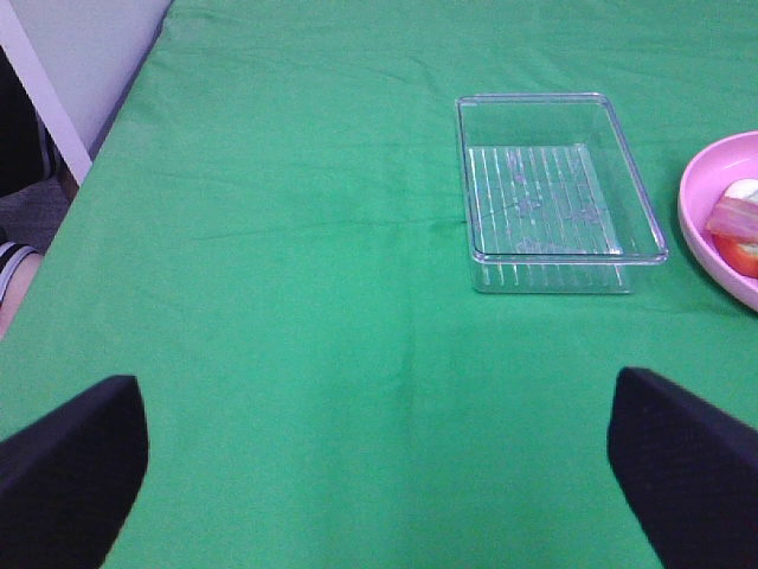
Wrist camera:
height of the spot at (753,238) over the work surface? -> 1.1 inches
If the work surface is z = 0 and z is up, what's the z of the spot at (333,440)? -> 0.0 inches
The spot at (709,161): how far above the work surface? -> 1.0 inches
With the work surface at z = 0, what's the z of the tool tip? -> 9.6 inches
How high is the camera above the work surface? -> 14.1 inches
